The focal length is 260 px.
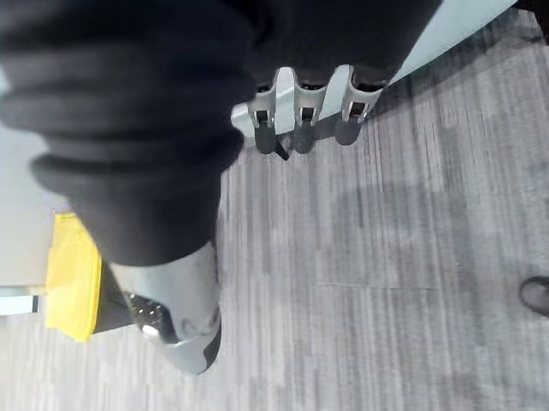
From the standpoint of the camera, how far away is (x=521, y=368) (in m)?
0.426

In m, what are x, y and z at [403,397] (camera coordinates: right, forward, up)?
(0.276, 0.522, -0.373)

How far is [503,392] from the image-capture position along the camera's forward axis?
17.03 inches

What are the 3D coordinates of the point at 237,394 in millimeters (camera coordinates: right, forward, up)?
(-92, 766, -535)

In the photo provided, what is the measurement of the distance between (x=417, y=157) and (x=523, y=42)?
30.1cm

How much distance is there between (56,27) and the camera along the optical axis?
1.42 inches

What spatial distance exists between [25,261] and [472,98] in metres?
1.338

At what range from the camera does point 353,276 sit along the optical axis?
0.633 meters

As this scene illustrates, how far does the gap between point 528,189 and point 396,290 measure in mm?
307

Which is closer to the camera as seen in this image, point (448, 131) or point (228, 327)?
point (448, 131)

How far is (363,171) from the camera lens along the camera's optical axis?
0.669m

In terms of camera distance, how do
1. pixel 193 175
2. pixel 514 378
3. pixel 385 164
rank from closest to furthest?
1. pixel 193 175
2. pixel 514 378
3. pixel 385 164

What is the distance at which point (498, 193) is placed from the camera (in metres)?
0.493

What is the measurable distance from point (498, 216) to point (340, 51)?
589 mm

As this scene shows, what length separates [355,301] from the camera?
619 mm

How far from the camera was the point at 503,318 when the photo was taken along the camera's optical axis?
0.454 metres

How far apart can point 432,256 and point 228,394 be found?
27.45 inches

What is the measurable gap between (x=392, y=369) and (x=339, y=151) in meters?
0.544

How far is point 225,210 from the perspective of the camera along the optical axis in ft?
3.248

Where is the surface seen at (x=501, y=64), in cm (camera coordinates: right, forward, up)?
(48.8, 53.0, 31.6)

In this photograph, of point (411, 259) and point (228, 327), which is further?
point (228, 327)

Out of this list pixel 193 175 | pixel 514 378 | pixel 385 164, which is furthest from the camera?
pixel 385 164

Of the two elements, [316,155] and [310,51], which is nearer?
[310,51]
